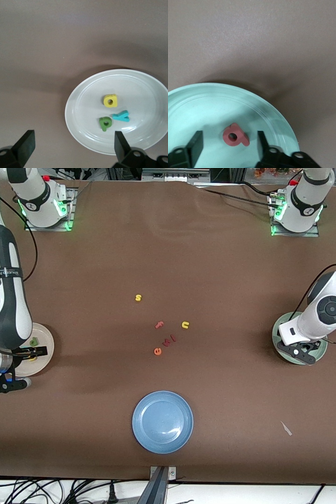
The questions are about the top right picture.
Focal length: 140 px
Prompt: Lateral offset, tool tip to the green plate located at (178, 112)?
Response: Left: 6.4 centimetres

